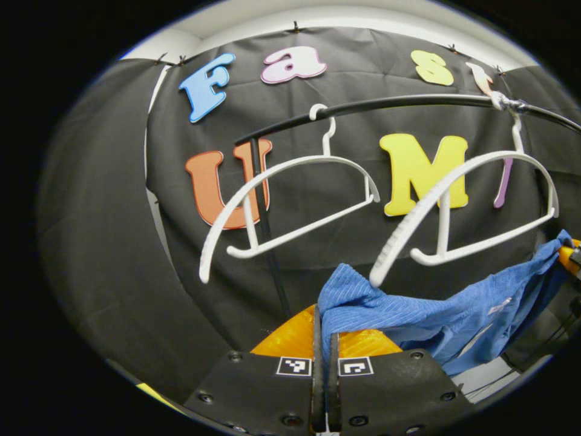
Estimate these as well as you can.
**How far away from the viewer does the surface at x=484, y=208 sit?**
454 millimeters

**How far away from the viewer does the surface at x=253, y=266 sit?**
597 millimeters

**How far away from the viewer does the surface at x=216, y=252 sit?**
597 millimeters

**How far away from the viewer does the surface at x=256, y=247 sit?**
174 millimeters

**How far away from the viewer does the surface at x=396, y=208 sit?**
502 millimeters

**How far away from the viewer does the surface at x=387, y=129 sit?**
446 millimeters

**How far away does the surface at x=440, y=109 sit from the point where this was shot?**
394 millimeters

